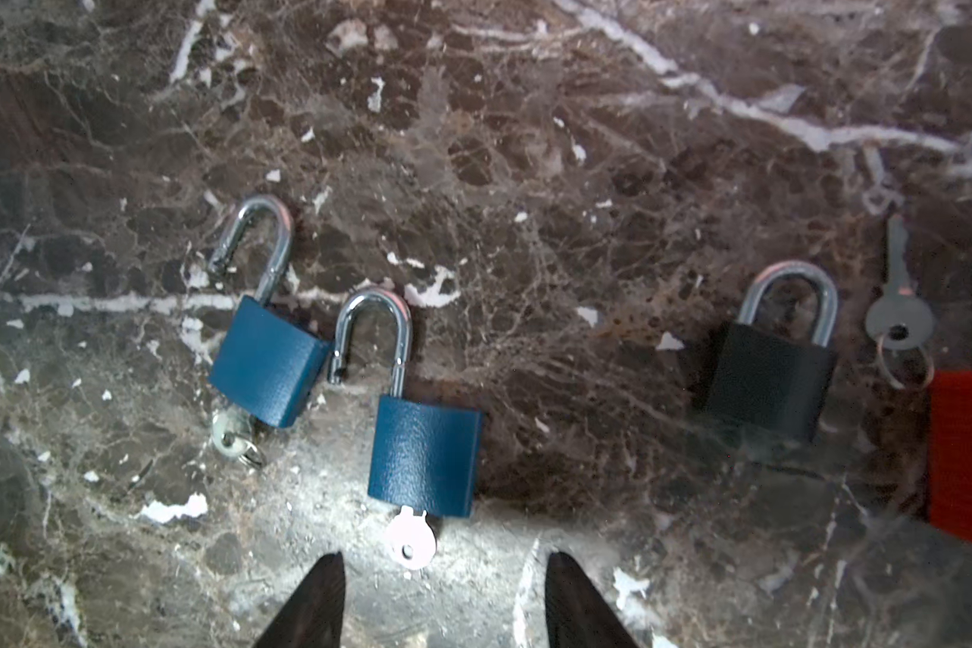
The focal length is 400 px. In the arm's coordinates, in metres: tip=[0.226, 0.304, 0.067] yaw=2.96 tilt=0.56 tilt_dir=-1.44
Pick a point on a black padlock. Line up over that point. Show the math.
Black padlock: at (768, 381)
Going straight down, the gripper lands at: (460, 515)
Offset right in the image ≈ 0.095 m
Offset up in the image ≈ 0.041 m
Image right, in the arm's axes = (cos(yaw), sin(yaw)) = (cos(2.96), sin(2.96)) = (-0.984, 0.181)
Image up, in the arm's axes = (-sin(yaw), cos(yaw)) = (-0.181, -0.984)
Move = offset right × image right + offset up × image up = 0.095 × (-0.984, 0.181) + 0.041 × (-0.181, -0.984) = (-0.101, -0.023) m
Goal = tip + move = (0.226, 0.304) + (-0.101, -0.023) = (0.125, 0.281) m
Length of the move = √((-0.101)² + (-0.023)²) = 0.104 m
Lined up before moving (within 0.02 m)? 0.104 ≥ 0.02, so no
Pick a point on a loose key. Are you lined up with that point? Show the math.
Loose key: at (899, 310)
Going straight down, the gripper lands at: (460, 515)
Offset right in the image ≈ 0.137 m
Offset up in the image ≈ 0.062 m
Image right, in the arm's axes = (cos(yaw), sin(yaw)) = (cos(2.96), sin(2.96)) = (-0.984, 0.181)
Image up, in the arm's axes = (-sin(yaw), cos(yaw)) = (-0.181, -0.984)
Move = offset right × image right + offset up × image up = 0.137 × (-0.984, 0.181) + 0.062 × (-0.181, -0.984) = (-0.146, -0.036) m
Goal = tip + move = (0.226, 0.304) + (-0.146, -0.036) = (0.080, 0.268) m
Length of the move = √((-0.146)² + (-0.036)²) = 0.150 m
Lined up (within 0.02 m)? 0.150 ≥ 0.02, so no
